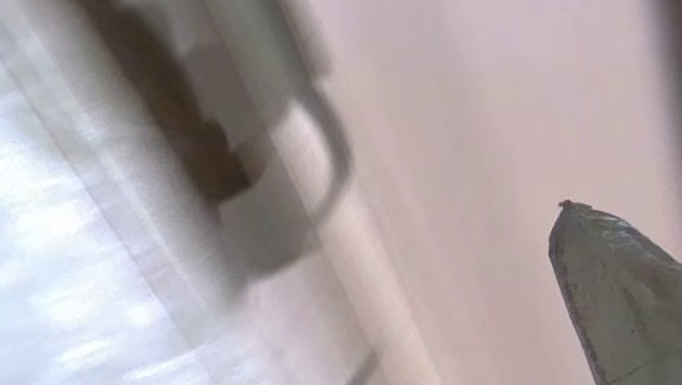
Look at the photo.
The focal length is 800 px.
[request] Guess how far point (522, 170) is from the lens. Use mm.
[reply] 431
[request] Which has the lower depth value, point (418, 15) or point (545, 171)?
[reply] point (418, 15)
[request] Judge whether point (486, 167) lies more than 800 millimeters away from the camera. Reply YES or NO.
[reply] NO
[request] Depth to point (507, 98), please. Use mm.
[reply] 411
